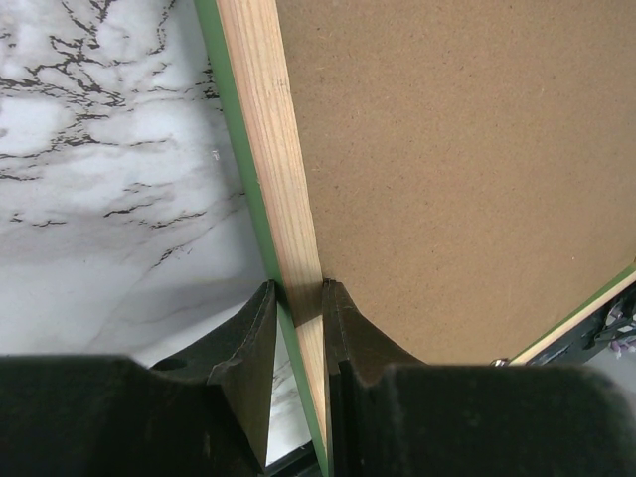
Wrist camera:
How far apart, point to point, are point 389,202 and point 222,334 (cm)? Spell it out.

Nine centimetres.

i need the depth for point 222,334
[cm] Spell it out.

Nine centimetres.

From the camera's point of view, which is nearer: point 389,202 or point 610,366?

Point 389,202.

What's the range from the camera to point 473,128 (cm)? Spell it out.

Seventeen centimetres.

What's the straight distance from point 497,205 over to point 473,128 (cm)? Spell it out.

Five centimetres.

ok so point 497,205 and point 83,124, which one is further away from the camera in this shot

Point 497,205.

Find the depth of point 184,169. [cm] Spell it out.

Twelve centimetres.

